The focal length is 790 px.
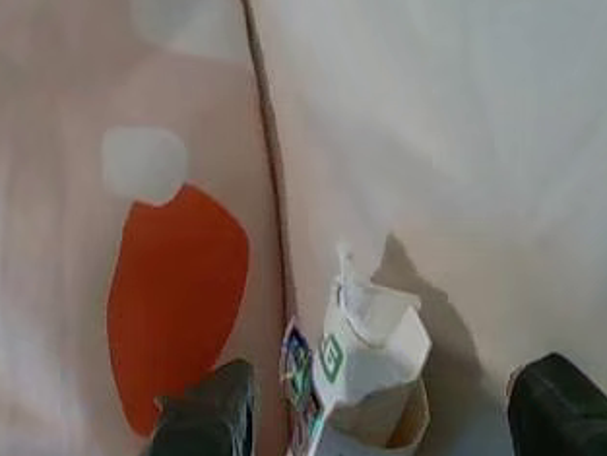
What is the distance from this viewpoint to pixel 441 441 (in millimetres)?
122

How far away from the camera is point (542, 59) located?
0.093 metres

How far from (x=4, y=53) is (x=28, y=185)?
0.113 ft

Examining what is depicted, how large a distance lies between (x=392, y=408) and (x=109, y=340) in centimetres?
6.4

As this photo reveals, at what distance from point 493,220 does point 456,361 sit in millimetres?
24

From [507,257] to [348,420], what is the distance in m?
0.033

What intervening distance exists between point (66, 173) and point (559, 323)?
0.347 ft

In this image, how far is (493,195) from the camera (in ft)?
0.354

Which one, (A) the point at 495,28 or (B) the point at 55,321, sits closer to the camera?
(A) the point at 495,28

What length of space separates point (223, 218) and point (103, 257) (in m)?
0.033

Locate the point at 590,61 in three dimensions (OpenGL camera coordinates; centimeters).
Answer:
(3.1, 1.8, -8.5)

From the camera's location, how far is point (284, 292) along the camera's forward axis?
187 mm

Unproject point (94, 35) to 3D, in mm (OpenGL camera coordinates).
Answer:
(-49, 44, -187)

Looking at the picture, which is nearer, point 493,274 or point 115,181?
point 493,274

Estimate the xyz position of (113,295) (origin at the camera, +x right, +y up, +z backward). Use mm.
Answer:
(-37, -13, -154)

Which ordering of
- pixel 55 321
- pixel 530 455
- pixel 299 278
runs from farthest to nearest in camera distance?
pixel 299 278 > pixel 55 321 > pixel 530 455

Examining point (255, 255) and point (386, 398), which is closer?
point (386, 398)

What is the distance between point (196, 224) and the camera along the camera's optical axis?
0.175 m

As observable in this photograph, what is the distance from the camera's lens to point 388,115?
131mm

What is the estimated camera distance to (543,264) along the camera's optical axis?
10.0cm

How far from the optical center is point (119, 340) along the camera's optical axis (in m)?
0.152

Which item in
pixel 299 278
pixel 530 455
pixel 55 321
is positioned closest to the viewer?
pixel 530 455

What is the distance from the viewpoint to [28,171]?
0.158 m
